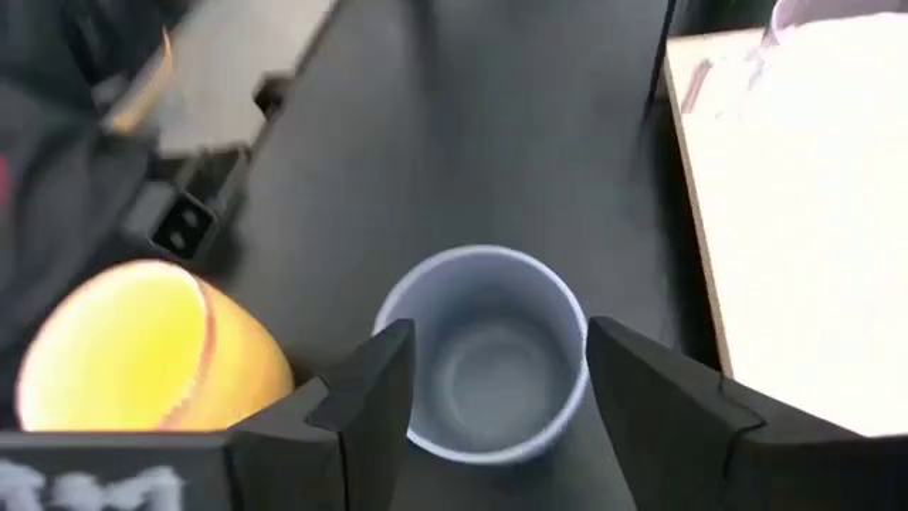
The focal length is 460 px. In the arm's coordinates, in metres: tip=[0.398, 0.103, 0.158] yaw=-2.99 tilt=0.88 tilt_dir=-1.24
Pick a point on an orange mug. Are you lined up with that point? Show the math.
Orange mug: at (152, 356)
Where the gripper would land if lowered straight down: (534, 433)
Offset right in the image ≈ -0.181 m
Offset up in the image ≈ 0.030 m
Image right, in the arm's axes = (cos(yaw), sin(yaw)) = (cos(-2.99), sin(-2.99)) = (-0.989, -0.151)
Image up, in the arm's axes = (-sin(yaw), cos(yaw)) = (0.151, -0.989)
Move = offset right * image right + offset up * image up = -0.181 * (-0.989, -0.151) + 0.030 * (0.151, -0.989) = (0.184, -0.002) m
New position = tip + move = (0.398, 0.103) + (0.184, -0.002) = (0.582, 0.101) m
Distance to move = sqrt(0.184^2 + (-0.002)^2) = 0.184 m
Lined up (within 0.02 m)? 0.184 >= 0.02, so no
